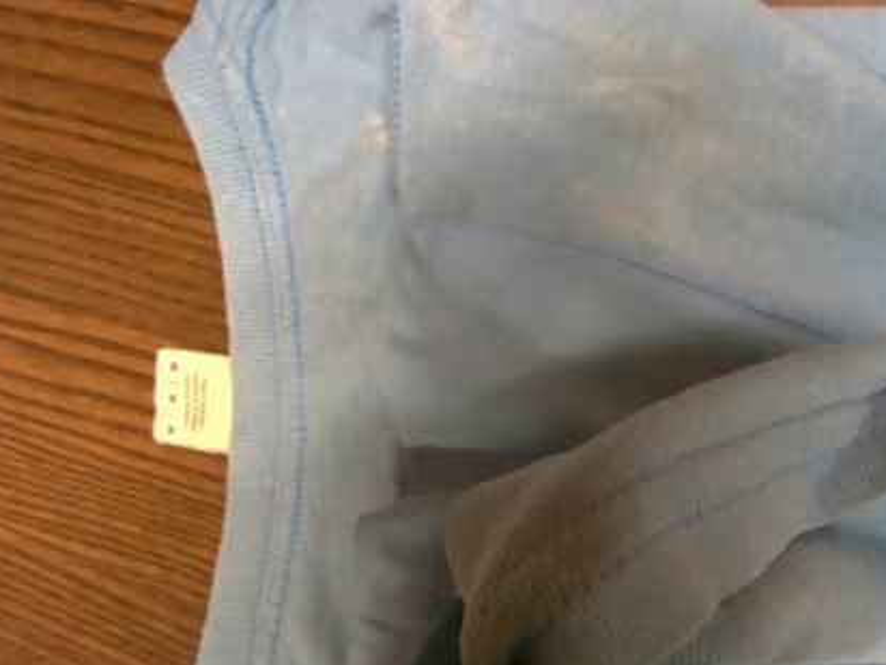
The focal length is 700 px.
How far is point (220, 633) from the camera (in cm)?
18.9
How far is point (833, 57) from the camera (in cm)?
14.9
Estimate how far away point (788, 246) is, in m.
0.156
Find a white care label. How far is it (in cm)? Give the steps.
Position in the image: (192, 394)
Opposite edges: (191, 447), (195, 350)
Size in pixels = sqrt((195 - 191)**2 + (447 - 350)**2) = 97 px
True size ~ 2.6 cm
Depth = focal length * true size / size in pixels = 700 * 2.6 / 97 = 18.8 cm
